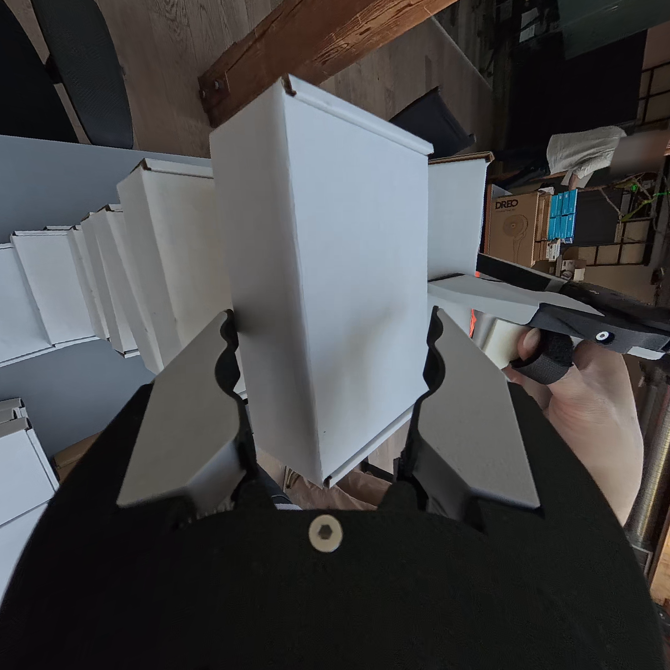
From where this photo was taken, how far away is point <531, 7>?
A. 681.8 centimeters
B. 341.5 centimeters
B
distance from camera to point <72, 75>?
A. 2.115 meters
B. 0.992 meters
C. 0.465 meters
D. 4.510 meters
C
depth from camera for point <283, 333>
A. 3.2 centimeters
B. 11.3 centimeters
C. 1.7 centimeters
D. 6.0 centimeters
B
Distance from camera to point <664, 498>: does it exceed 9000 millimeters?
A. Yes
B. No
B
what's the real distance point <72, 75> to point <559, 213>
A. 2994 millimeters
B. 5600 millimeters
A
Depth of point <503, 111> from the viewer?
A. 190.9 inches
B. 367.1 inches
A
